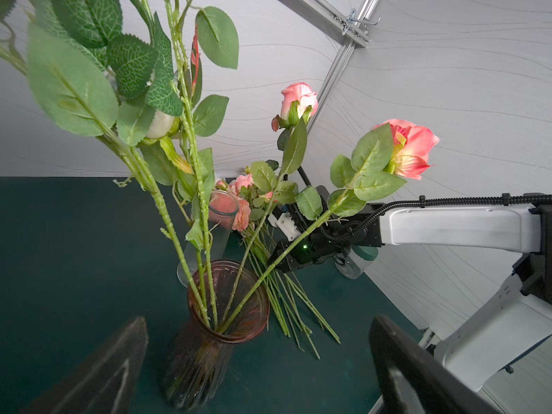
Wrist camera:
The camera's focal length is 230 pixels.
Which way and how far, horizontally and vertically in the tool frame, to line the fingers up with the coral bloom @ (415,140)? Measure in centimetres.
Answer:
Move the gripper 18.1 cm right and 2.7 cm up.
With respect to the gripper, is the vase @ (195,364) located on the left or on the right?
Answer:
Hmm, left.
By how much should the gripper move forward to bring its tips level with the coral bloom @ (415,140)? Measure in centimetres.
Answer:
Close to 20.1 cm.
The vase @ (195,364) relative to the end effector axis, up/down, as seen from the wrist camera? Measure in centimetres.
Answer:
Moving 21.4 cm down aligns it.
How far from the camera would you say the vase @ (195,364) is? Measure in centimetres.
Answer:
About 29.0 cm from the camera.
